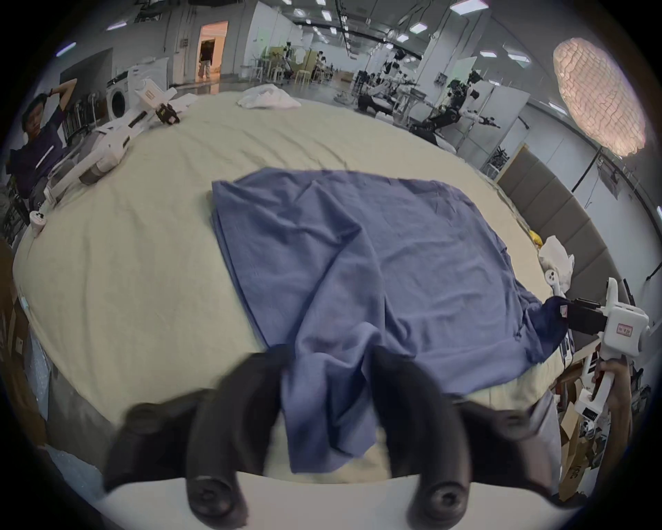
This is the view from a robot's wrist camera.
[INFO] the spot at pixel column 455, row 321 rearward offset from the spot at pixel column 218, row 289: 5.2 centimetres
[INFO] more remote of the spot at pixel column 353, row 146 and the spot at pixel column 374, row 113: the spot at pixel column 374, row 113
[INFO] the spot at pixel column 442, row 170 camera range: 56.0 centimetres
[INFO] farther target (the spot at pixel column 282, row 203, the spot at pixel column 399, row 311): the spot at pixel column 282, row 203
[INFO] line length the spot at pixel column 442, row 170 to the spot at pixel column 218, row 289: 72.7 centimetres
